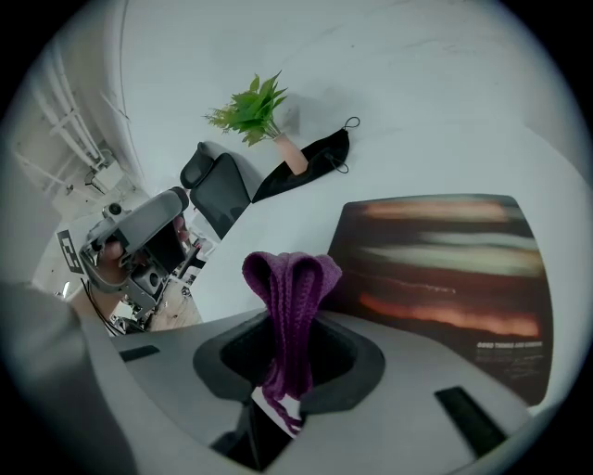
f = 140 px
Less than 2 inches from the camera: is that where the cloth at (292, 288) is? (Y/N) N
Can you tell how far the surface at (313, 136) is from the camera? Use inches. 16.5 inches
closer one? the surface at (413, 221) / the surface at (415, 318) The surface at (415, 318)
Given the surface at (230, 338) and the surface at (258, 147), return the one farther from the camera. The surface at (258, 147)
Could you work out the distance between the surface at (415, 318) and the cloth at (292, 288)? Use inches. 4.0 inches
